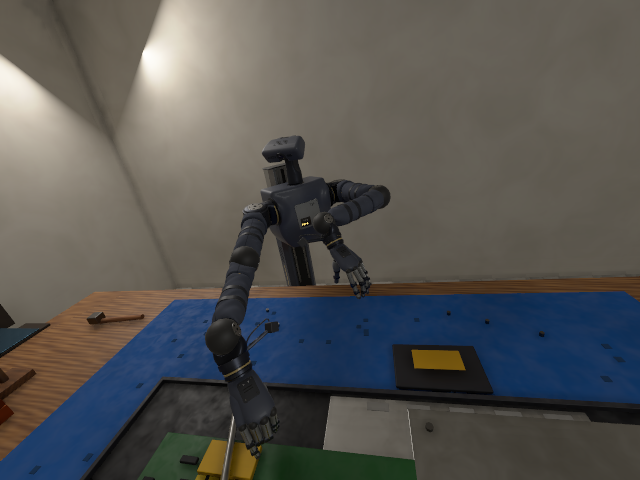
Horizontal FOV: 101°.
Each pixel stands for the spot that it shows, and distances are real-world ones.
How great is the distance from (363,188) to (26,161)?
2192 mm

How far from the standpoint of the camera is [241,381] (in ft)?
1.743

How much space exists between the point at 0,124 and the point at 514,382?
279.6 cm

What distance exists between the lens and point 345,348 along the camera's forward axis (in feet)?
2.646

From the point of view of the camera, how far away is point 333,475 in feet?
1.653

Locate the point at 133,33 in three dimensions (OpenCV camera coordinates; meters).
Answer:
(-1.348, -1.493, 1.906)

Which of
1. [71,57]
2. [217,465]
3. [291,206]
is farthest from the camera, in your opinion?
[71,57]

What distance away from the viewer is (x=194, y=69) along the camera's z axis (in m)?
1.936

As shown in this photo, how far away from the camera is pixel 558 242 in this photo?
199.8cm

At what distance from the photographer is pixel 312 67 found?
5.907ft

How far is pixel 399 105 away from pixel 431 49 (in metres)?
0.348

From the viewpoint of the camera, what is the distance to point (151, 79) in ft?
6.621

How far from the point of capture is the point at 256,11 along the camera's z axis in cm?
172.4

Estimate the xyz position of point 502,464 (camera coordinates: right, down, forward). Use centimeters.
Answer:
(33.3, 40.9, 48.1)

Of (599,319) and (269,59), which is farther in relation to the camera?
(269,59)

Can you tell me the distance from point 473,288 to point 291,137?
3.051 feet

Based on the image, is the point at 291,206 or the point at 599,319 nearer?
the point at 599,319

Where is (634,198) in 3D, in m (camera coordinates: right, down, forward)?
(2.138, -0.282, 1.793)

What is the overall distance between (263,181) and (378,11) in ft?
4.484

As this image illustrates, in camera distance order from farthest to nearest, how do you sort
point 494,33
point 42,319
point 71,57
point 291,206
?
1. point 71,57
2. point 42,319
3. point 494,33
4. point 291,206

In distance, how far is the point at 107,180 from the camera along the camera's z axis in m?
2.217

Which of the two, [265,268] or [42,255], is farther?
[265,268]

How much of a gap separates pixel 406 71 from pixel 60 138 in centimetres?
247.1
